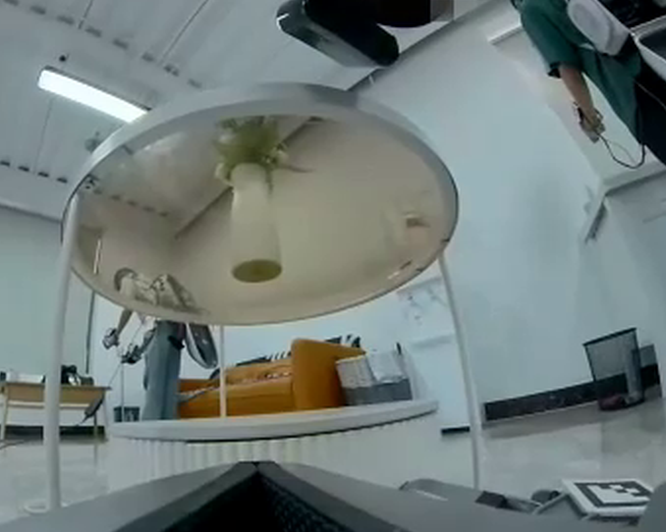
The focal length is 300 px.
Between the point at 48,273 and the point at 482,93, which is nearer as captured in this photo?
the point at 482,93

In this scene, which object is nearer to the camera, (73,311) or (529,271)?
(529,271)

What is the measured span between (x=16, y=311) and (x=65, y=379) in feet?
3.109

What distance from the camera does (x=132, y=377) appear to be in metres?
2.458

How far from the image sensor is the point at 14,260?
6.775 ft

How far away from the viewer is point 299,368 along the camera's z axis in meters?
1.404

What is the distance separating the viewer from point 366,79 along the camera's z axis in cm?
259.1

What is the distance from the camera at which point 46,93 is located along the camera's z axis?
1715 millimetres

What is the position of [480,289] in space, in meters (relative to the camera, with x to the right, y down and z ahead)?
(0.855, 0.118, 1.716)

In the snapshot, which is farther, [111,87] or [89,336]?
[89,336]

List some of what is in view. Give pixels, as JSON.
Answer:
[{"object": "white ribbed drum", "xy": [213, 434]}, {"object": "marker tile", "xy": [611, 493]}]

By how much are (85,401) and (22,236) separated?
7.197ft

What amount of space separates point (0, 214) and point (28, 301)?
1094 millimetres

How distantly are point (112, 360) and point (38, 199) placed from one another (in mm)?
2137

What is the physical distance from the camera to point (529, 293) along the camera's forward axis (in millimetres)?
1567

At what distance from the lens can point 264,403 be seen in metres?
1.446

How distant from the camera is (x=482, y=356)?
1.605 metres

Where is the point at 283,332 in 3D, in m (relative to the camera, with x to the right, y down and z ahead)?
(-0.399, 0.558, 2.421)
